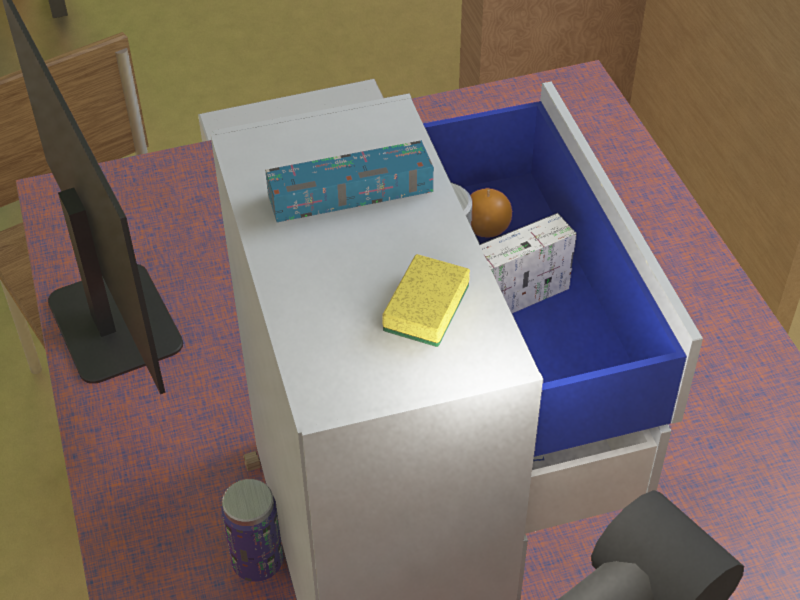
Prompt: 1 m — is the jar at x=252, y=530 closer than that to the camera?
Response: No

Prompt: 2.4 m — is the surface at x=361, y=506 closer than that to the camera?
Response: Yes

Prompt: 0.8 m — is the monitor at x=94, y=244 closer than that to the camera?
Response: No

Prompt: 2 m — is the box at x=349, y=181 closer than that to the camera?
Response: Yes

